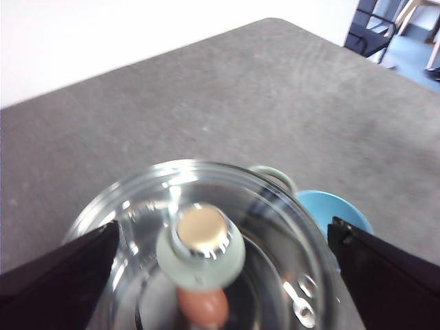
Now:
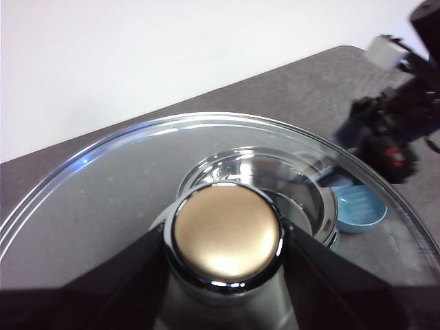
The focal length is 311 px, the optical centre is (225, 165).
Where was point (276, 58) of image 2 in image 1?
[198, 29]
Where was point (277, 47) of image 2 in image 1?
[198, 14]
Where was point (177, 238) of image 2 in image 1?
moved
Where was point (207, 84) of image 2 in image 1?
[108, 60]
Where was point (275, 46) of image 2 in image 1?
[196, 13]
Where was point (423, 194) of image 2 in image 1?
[390, 205]
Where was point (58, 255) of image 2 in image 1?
out of view
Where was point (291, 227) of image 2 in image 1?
on the gripper
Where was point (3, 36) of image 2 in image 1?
out of view
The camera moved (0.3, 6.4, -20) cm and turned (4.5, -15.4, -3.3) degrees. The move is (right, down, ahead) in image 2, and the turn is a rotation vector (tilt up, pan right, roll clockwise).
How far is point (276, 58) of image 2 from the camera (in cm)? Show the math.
In image 1: (198, 29)
Lens distortion: small
Without the rotation = (198, 29) rotated by (-4.5, 15.4, 3.3) degrees = (289, 56)
Parallax in x = 289 - 276 = 13 px
Pixels from centre = 289 - 225 = 64 px
Depth = (focal length × move right - pixels from centre × move ahead) / parallax = (311 × 0.3 - 64 × (-20)) / 13 = (93.3 - (-1280)) / 13 = 1373.3 / 13 = 105.6 cm
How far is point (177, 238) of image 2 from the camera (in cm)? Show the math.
In image 1: it moved, so can't triangulate
Depth ≈ 10.2 cm
